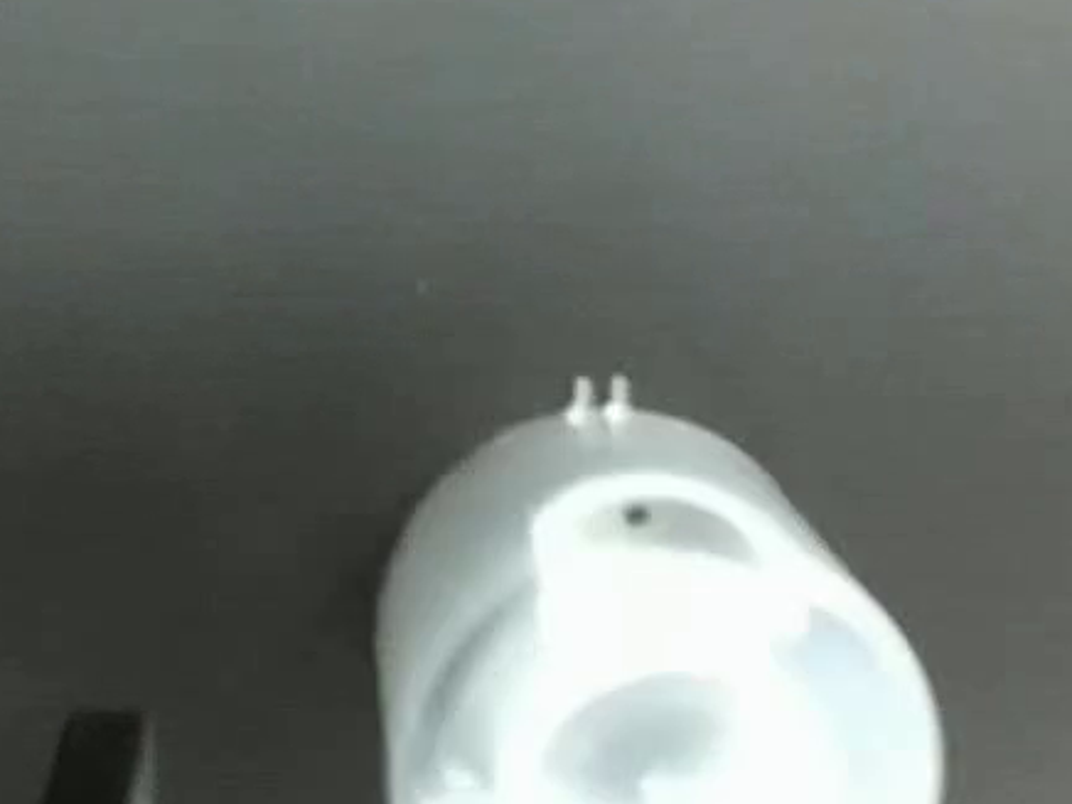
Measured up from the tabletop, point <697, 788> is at six centimetres.
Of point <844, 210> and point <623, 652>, point <844, 210> is lower.
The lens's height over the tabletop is twenty-three centimetres.
